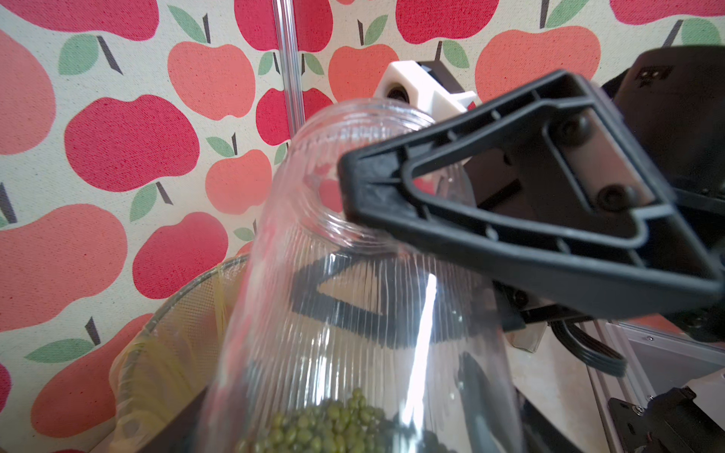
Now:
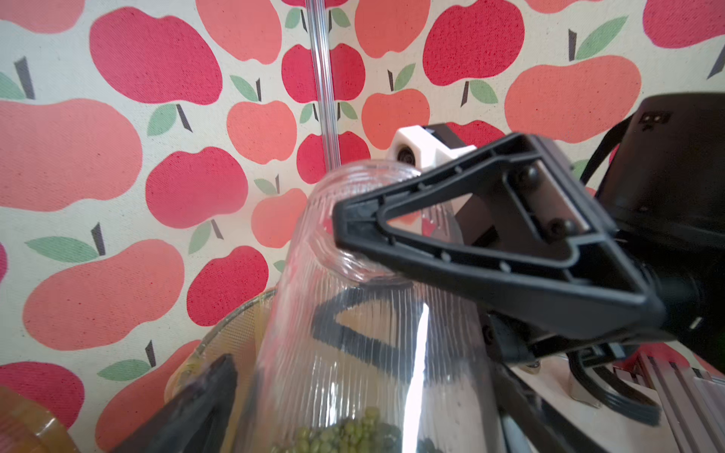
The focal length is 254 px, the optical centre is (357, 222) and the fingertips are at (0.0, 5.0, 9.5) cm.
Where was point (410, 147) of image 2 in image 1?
[405, 86]
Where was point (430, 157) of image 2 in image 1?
[427, 101]
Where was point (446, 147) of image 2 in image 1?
[445, 91]
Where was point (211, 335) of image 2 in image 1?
[163, 311]
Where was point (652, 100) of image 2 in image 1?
[650, 54]
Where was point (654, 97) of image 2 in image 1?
[652, 52]
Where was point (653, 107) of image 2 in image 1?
[651, 61]
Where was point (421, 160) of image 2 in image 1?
[418, 104]
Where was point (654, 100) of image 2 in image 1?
[652, 54]
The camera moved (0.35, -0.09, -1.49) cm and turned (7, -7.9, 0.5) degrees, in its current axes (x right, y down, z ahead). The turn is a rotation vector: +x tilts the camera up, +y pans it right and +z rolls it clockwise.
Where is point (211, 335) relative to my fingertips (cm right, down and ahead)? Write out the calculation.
In image 1: (163, 311)
Lens distortion: small
With the camera's turn undone = (163, 311) rotated by (-7, 7.9, -0.5) degrees = (207, 339)
Shift in x = 207 - 211 = -4 px, too small to triangulate
Depth ≈ 29.0 cm
Right of the camera ≈ -16.7 cm
Down from the camera ≈ 12.2 cm
From the fingertips = (right, down, depth) - fingertips = (-16.7, 12.2, 29.0) - (0.0, 5.0, 9.5) = (-16.7, 7.2, 19.5) cm
Between the fingers? no
